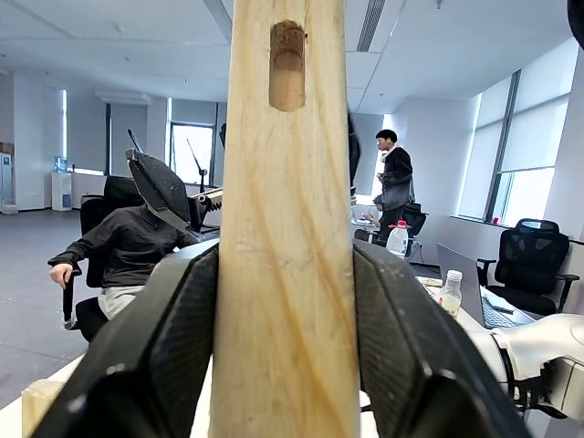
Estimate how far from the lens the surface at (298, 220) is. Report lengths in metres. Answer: roughly 0.081m
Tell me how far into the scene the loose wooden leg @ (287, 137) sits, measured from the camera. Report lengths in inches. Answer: roughly 3.3in
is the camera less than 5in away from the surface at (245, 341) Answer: yes
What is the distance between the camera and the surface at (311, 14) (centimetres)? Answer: roughly 9.1cm
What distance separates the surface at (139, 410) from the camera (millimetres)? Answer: roughly 52mm
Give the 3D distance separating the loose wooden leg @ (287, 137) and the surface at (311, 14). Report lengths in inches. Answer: roughly 1.7in
